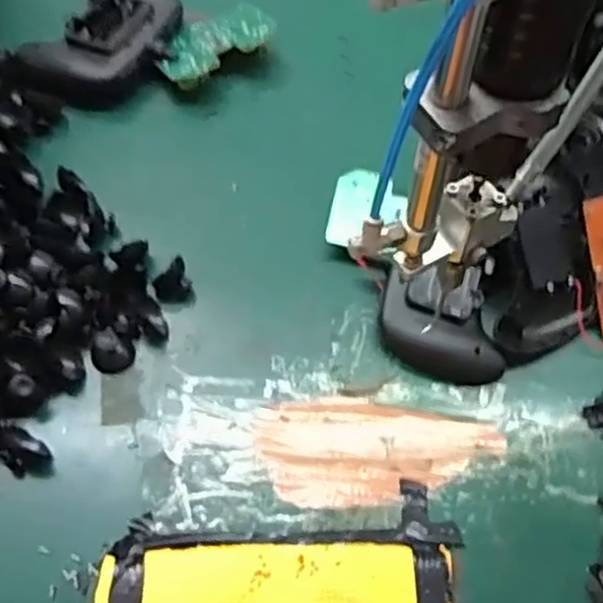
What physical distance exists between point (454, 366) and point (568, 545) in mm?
131

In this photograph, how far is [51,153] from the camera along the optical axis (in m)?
0.559

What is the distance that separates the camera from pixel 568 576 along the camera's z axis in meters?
0.391

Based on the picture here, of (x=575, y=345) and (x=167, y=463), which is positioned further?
(x=575, y=345)

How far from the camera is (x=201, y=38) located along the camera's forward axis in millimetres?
596

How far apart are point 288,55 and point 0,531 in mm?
391

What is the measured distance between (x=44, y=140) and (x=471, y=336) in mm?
340

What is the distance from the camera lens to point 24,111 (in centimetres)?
56.8

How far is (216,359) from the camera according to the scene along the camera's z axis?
47.2 cm

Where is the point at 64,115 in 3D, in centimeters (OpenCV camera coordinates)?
(-17.1, -13.0, 57.4)

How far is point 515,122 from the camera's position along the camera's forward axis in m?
0.252

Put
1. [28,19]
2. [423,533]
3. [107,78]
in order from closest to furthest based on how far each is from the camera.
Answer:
[423,533] → [107,78] → [28,19]

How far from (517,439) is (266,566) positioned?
0.177 meters

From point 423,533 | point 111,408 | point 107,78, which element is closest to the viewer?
point 423,533

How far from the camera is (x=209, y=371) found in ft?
1.528

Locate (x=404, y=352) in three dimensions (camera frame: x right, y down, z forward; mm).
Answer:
(67, 34, 462)

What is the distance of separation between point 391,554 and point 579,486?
13.1 centimetres

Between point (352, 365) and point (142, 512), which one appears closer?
point (142, 512)

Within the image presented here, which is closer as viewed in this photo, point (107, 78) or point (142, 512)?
point (142, 512)

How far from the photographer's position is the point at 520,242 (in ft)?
1.560

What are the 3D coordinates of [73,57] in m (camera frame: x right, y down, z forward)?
(-0.165, -0.172, 0.584)

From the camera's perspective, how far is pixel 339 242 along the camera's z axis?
1.684 feet

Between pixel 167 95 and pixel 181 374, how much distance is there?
0.235 meters
